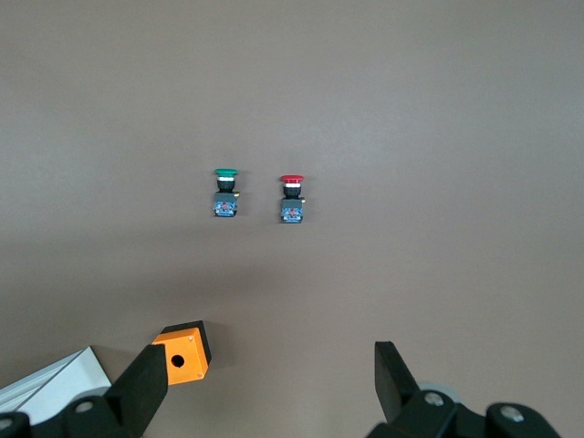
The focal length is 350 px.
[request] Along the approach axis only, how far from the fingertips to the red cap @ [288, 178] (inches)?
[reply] 17.1 in from the fingertips.
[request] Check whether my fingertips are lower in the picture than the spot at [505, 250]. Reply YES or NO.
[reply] YES.
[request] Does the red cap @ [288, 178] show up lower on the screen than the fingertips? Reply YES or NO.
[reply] NO.
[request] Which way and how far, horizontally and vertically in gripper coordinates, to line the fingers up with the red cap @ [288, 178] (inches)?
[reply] Move 0.3 in right and 3.1 in up.
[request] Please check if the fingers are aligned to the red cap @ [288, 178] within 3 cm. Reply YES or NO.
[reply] NO
